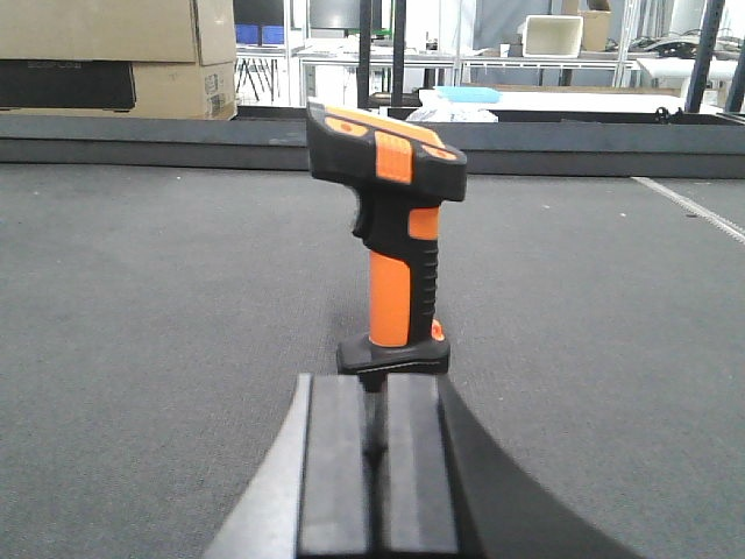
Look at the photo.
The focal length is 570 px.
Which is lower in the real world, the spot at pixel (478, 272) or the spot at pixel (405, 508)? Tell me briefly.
It's the spot at pixel (478, 272).
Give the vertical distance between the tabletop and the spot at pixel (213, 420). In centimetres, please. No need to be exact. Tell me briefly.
Its height is 0 cm.
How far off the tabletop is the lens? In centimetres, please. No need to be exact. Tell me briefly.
The camera is at 23 cm.
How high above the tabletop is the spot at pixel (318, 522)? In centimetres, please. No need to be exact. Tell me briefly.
Its height is 17 cm.
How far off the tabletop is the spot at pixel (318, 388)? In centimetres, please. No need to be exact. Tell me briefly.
Its height is 17 cm.
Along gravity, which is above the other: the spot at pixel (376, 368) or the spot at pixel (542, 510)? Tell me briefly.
It's the spot at pixel (542, 510).
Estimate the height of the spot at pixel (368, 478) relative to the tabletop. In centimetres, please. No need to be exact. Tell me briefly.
Its height is 17 cm.
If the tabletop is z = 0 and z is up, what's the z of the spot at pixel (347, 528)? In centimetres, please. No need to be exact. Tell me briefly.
Its height is 17 cm.
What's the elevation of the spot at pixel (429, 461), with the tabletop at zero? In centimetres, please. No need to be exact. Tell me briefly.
It's 17 cm up.
